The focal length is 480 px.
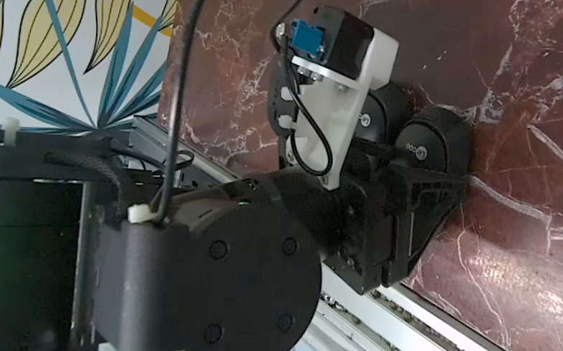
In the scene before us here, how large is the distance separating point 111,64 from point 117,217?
64.9 centimetres

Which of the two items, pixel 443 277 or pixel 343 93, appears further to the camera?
pixel 443 277

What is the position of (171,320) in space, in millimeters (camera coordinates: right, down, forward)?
(-34, 46, 185)

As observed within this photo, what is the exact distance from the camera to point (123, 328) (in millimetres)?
188

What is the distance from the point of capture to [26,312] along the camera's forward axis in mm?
226

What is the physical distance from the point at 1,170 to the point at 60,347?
7.2 cm

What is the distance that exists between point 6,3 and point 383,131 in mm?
588

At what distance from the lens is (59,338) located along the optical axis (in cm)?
23.5

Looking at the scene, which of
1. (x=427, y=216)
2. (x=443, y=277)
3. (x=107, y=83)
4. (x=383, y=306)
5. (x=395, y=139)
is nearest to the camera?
(x=427, y=216)

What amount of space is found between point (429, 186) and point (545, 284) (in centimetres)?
9.5

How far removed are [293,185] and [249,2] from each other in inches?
14.57

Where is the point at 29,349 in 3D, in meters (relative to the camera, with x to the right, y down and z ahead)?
(-0.094, 0.063, 0.227)

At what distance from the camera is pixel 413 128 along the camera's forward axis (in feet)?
1.108

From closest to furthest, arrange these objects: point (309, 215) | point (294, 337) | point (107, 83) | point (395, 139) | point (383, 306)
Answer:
point (294, 337) → point (309, 215) → point (395, 139) → point (383, 306) → point (107, 83)

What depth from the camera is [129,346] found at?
0.186 metres

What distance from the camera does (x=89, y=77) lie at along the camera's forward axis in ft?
2.663

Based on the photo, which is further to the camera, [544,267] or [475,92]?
[475,92]

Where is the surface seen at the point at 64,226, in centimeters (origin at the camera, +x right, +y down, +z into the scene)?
(-8.5, 1.9, 23.3)

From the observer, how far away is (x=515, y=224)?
0.978 feet

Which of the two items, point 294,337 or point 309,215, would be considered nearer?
point 294,337

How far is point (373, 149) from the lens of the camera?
356mm

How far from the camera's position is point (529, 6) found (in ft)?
0.956

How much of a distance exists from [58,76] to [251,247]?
0.685 meters
